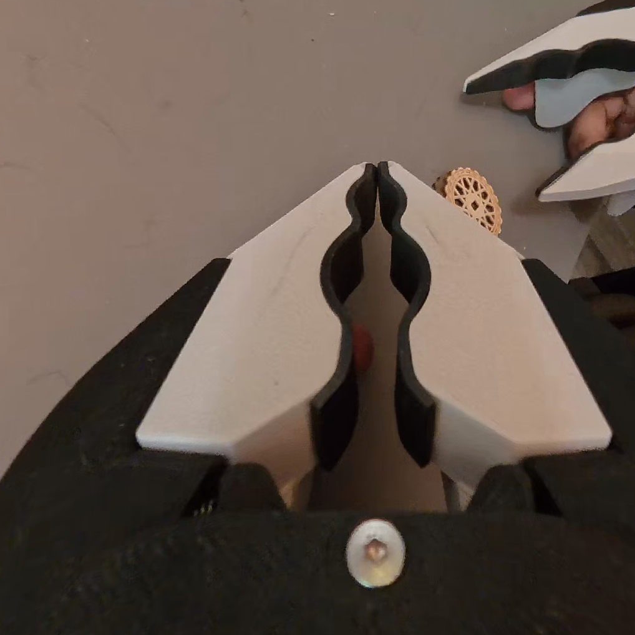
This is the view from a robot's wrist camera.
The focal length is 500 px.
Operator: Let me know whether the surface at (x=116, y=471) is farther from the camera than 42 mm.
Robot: yep
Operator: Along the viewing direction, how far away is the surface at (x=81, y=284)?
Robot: about 125 mm
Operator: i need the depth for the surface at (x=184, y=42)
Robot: about 145 mm
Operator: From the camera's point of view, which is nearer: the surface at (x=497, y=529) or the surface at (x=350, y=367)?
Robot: the surface at (x=497, y=529)
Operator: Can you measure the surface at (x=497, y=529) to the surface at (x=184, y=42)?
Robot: about 151 mm
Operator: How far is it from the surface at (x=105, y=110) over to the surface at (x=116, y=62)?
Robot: about 15 mm
